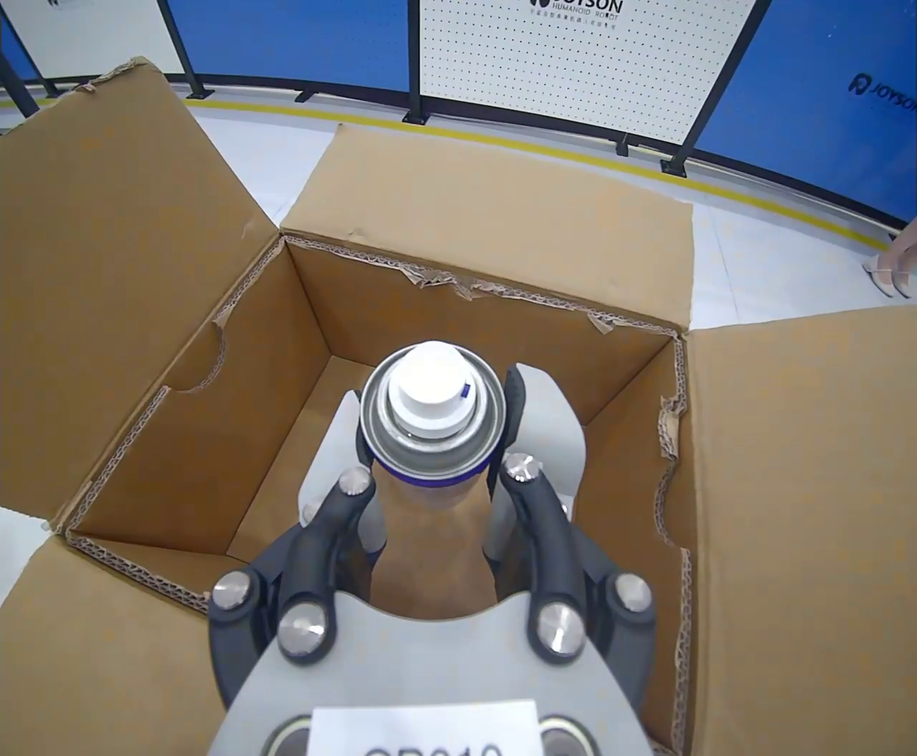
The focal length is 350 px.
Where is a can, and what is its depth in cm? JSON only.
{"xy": [431, 405], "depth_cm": 8.5}
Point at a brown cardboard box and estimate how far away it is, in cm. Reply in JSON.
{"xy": [183, 345], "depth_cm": 21.0}
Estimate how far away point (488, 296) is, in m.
0.253
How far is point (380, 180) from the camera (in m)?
0.274
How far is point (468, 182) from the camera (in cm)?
27.1
